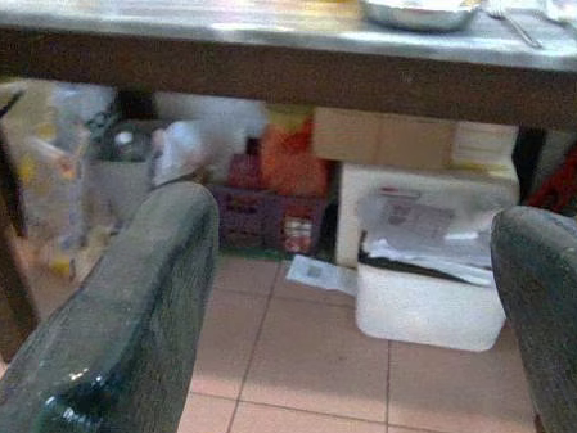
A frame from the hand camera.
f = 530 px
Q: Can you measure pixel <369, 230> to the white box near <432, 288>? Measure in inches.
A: Around 6.4 in
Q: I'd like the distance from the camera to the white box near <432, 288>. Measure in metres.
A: Around 0.987 m
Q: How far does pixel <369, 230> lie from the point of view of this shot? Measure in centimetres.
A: Around 99.7 cm
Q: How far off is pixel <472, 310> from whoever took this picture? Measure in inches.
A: Around 39.6 in
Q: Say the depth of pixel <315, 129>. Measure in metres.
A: Around 1.113 m
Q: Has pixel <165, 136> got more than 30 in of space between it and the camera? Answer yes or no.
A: Yes
